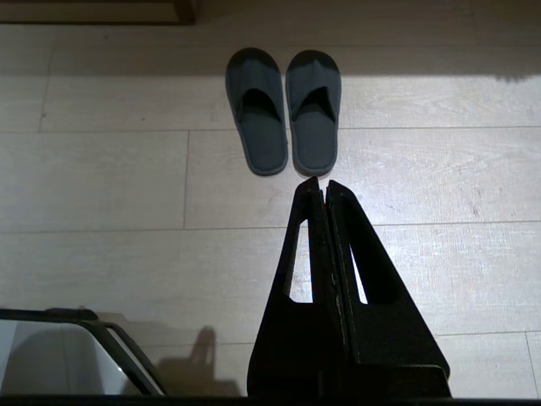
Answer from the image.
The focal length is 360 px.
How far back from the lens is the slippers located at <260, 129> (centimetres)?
69.9
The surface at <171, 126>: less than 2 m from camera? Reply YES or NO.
YES.
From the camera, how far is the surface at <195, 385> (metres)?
0.591
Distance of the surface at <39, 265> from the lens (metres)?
0.652
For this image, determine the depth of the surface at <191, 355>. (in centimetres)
60.7
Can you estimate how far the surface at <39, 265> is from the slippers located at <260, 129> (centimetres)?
45.7
